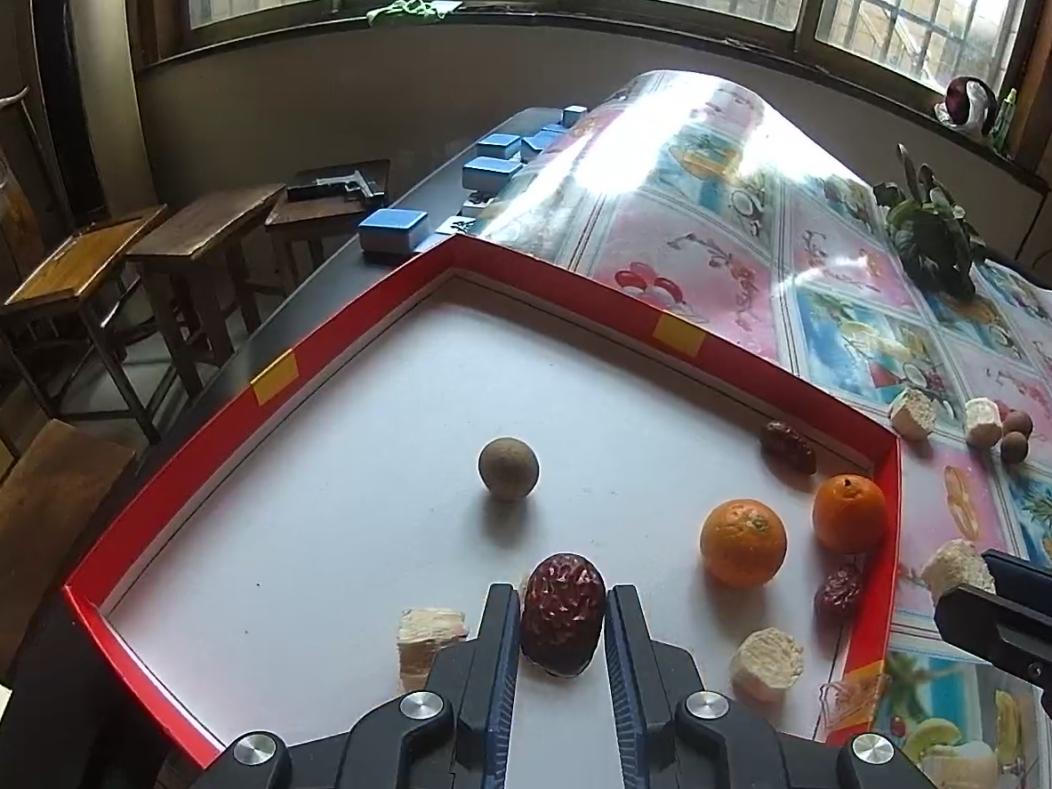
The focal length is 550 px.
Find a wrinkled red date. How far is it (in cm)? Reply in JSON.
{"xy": [562, 624], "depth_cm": 11.6}
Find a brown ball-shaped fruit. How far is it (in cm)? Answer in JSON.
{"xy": [509, 469], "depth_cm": 19.6}
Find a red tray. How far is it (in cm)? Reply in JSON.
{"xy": [584, 285], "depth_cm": 26.8}
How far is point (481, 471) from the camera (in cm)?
19.8
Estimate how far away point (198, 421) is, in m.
0.23
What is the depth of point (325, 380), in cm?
23.6
